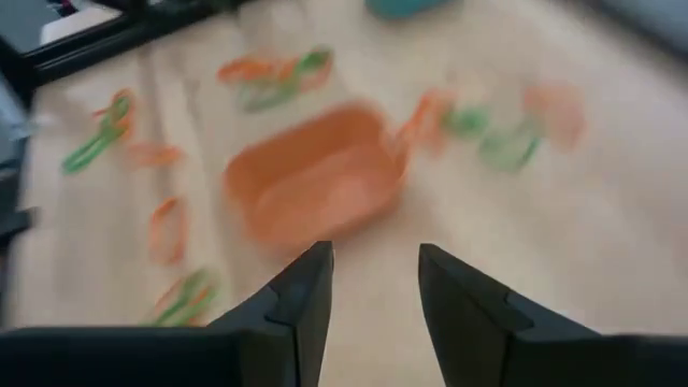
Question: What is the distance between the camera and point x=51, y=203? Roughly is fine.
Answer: 41 centimetres

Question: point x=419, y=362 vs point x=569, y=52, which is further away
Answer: point x=569, y=52

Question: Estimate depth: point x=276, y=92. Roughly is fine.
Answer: 44 centimetres

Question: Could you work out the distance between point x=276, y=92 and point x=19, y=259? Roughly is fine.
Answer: 34 centimetres

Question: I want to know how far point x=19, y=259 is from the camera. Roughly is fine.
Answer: 37 centimetres

